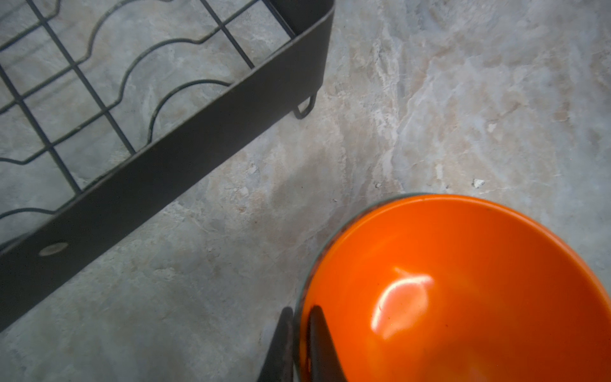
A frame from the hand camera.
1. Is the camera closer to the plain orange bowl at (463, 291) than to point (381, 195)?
yes
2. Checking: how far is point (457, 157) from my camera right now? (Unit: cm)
16.1 centimetres
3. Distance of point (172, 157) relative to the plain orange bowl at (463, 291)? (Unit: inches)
5.9 inches
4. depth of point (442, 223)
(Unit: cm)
9.8 centimetres
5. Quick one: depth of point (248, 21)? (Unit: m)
0.166 metres
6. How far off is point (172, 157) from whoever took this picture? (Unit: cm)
9.2 centimetres
